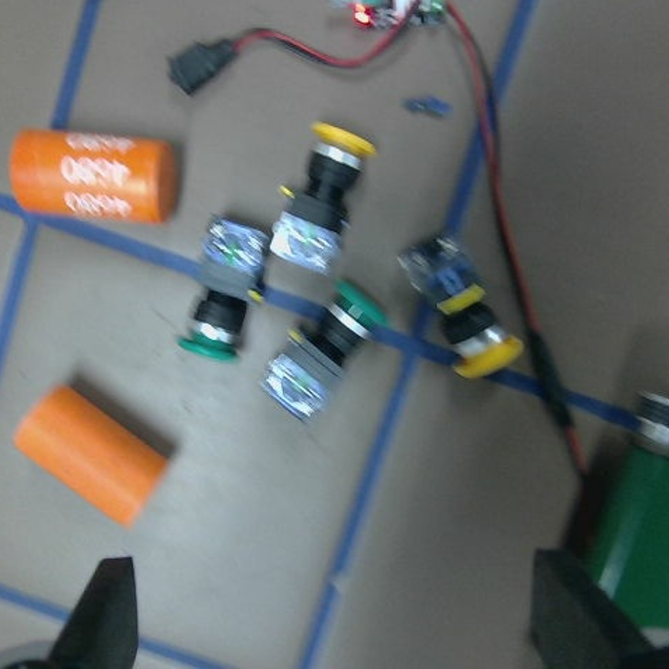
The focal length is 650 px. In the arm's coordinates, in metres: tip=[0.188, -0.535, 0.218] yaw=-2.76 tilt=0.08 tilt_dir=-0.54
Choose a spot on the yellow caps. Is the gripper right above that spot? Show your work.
Yellow caps: pixel (343, 137)
Where the gripper would land: (321, 412)
Gap right in the picture ~ 0.015 m
Gap up in the picture ~ 0.158 m
Picture right, in the arm's axes = (cos(yaw), sin(yaw)) = (cos(-2.76), sin(-2.76)) = (-0.928, -0.372)
Picture up, in the arm's axes = (-sin(yaw), cos(yaw)) = (0.372, -0.928)
Move = gap right * picture right + gap up * picture up = 0.015 * (-0.928, -0.372) + 0.158 * (0.372, -0.928) = (0.045, -0.152) m
New position = tip + move = (0.188, -0.535) + (0.045, -0.152) = (0.233, -0.687) m
Distance to move = sqrt(0.045**2 + (-0.152)**2) = 0.159 m
Lined up (within 0.02 m)? 0.159 >= 0.02, so no
